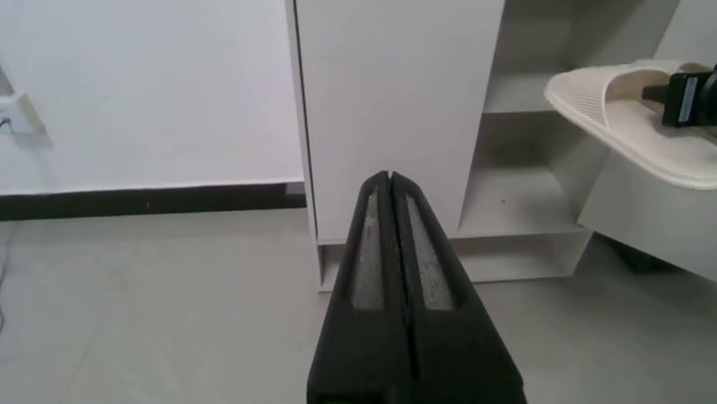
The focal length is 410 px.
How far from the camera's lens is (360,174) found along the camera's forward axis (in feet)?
2.141

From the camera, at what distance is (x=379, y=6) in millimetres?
500

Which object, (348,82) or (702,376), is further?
(702,376)

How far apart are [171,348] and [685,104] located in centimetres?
83.5

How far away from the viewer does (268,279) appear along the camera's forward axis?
86.0cm

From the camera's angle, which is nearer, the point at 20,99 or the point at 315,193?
the point at 315,193

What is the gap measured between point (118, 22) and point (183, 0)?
0.443 ft

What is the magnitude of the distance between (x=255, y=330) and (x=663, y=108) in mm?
719

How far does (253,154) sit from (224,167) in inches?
3.11

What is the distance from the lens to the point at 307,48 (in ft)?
1.707

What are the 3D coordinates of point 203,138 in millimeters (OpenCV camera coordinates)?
(-350, -143, 898)

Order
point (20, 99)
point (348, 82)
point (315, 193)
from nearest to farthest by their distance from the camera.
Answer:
point (348, 82)
point (315, 193)
point (20, 99)

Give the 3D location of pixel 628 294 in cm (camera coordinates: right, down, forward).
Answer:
(58.1, 19.9, 86.0)

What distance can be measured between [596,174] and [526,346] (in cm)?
34.7

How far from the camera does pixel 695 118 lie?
36.3 cm

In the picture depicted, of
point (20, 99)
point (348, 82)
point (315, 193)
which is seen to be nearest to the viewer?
point (348, 82)

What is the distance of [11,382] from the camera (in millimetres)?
694

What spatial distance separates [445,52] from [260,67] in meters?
0.424

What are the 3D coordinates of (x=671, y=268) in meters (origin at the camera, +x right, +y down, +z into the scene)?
(0.706, 0.150, 0.899)

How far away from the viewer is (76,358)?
72.6 cm

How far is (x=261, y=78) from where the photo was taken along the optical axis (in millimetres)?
829

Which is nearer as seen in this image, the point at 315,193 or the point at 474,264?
the point at 315,193

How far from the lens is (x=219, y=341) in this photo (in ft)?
2.485
